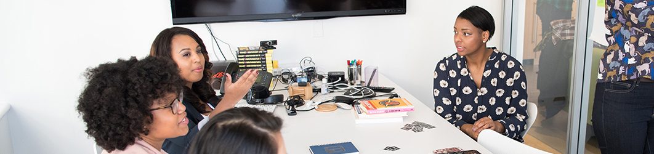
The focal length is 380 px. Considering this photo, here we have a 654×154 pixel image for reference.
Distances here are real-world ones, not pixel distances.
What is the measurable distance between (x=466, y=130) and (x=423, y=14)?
1.47m

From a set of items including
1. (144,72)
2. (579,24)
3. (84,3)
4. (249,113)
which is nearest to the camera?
(249,113)

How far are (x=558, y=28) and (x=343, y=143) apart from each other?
6.40 feet

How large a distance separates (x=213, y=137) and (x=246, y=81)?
971 millimetres

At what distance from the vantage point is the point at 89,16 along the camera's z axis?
2686mm

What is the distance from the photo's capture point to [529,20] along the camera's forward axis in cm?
279

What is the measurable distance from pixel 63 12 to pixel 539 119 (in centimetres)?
345

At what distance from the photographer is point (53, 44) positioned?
2672 mm

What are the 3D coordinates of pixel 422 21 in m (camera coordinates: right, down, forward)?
(0.76, -0.44, 3.03)

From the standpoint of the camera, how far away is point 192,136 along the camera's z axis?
4.54 feet

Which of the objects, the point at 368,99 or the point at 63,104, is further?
the point at 63,104

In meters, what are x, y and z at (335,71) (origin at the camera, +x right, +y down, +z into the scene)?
(0.06, -0.04, 2.79)

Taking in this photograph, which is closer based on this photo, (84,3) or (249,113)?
(249,113)

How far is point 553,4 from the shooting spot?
254 cm

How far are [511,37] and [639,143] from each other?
134cm

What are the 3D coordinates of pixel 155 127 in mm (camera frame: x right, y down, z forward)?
(-463, 135, 1024)

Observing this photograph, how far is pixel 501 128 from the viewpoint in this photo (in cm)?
172

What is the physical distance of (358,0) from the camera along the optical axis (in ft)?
9.28

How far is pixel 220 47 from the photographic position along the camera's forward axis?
115 inches

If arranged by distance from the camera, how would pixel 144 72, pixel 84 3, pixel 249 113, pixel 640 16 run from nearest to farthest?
pixel 249 113, pixel 144 72, pixel 640 16, pixel 84 3

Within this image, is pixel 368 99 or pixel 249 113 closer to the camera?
pixel 249 113

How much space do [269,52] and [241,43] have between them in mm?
521

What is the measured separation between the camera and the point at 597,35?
2.17 m
